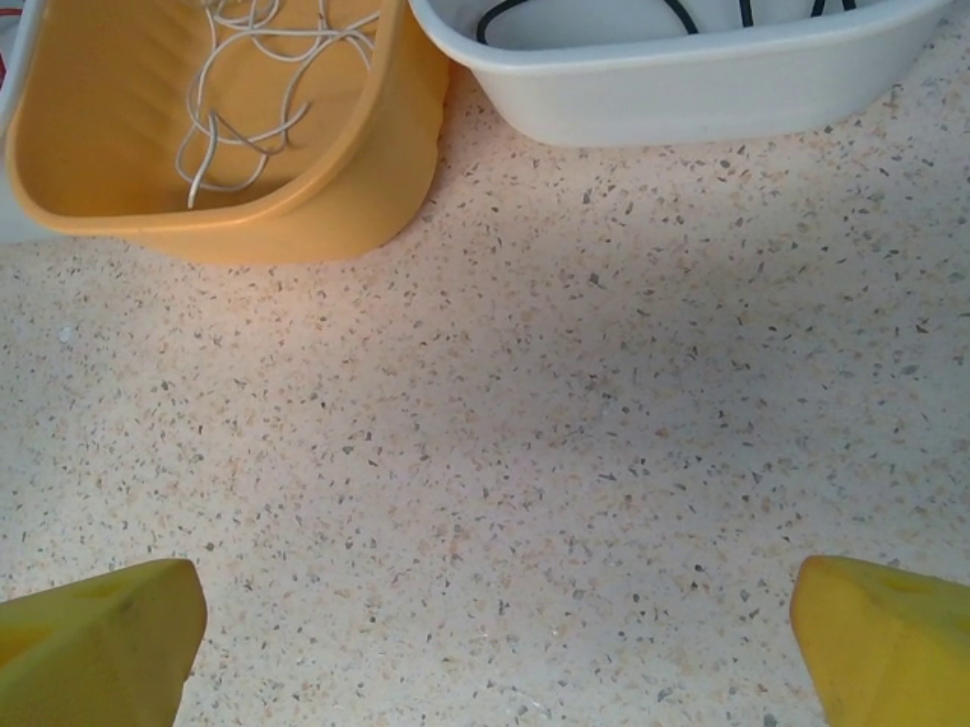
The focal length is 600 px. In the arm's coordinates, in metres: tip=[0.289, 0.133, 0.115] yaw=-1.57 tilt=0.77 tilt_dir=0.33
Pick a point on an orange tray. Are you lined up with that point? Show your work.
Orange tray: at (305, 212)
Spot straight below the gripper: (593, 556)
Offset right in the picture ≈ -0.074 m
Offset up in the picture ≈ 0.103 m
Picture right, in the arm's axes = (cos(yaw), sin(yaw)) = (cos(-1.57), sin(-1.57)) = (0.001, -1.000)
Picture up, in the arm's axes = (-sin(yaw), cos(yaw)) = (1.000, 0.001)
Move = offset right * picture right + offset up * picture up = -0.074 * (0.001, -1.000) + 0.103 * (1.000, 0.001) = (0.103, 0.074) m
Target = tip + move = (0.289, 0.133) + (0.103, 0.074) = (0.392, 0.207) m
Length of the move = sqrt(0.103^2 + 0.074^2) = 0.127 m
Lined up (within 0.02 m)? 0.127 >= 0.02, so no
